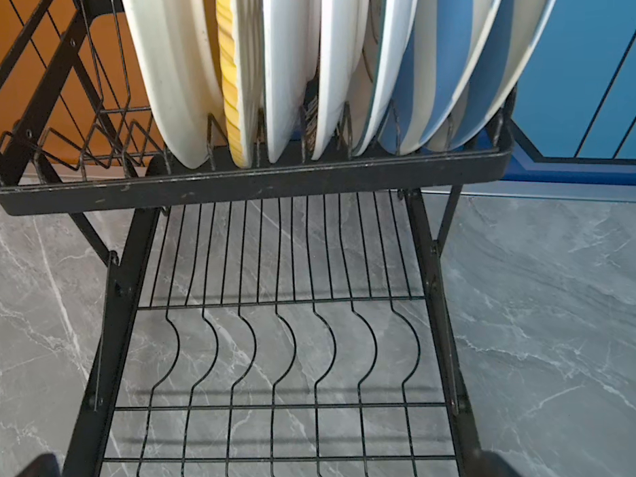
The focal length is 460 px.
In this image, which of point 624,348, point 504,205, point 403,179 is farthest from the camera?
point 504,205

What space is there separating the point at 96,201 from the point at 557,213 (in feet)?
1.535

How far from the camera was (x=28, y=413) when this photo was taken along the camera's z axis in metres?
0.403

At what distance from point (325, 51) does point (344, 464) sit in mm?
309

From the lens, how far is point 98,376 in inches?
13.83

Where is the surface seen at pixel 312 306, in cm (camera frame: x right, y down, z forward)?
(-0.8, 6.2, 45.6)

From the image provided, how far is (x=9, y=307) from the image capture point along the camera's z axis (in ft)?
1.532

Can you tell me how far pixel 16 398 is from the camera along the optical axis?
0.411 metres

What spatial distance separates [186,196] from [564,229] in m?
0.423

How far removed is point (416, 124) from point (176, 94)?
110mm

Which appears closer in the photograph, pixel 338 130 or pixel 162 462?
pixel 338 130

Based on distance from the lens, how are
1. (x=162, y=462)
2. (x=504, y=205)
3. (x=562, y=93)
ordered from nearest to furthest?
1. (x=162, y=462)
2. (x=562, y=93)
3. (x=504, y=205)

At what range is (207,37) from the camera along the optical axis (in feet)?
0.650

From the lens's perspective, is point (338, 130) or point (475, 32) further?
point (338, 130)

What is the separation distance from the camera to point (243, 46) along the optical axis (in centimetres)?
18.2

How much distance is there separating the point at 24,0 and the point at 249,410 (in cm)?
44.7

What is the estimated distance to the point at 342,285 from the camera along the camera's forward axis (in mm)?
469

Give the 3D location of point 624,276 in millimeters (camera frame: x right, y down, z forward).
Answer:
(286, 32, 471)

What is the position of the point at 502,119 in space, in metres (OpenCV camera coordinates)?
(0.084, -0.052, 0.221)

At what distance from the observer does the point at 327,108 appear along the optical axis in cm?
19.8

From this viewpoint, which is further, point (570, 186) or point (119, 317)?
point (570, 186)

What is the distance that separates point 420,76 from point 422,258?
254 millimetres

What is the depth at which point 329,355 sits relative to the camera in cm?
42.8
